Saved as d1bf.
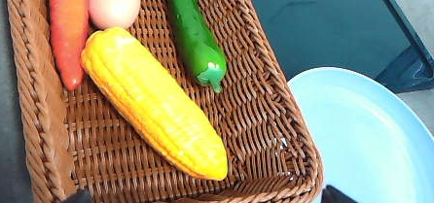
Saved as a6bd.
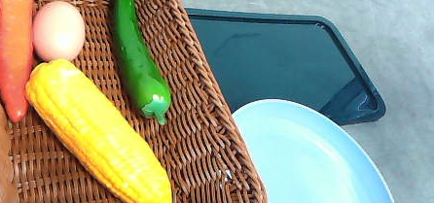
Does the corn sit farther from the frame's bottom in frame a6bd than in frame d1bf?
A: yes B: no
B
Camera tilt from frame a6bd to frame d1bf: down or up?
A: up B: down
B
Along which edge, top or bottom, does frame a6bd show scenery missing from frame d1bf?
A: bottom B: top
B
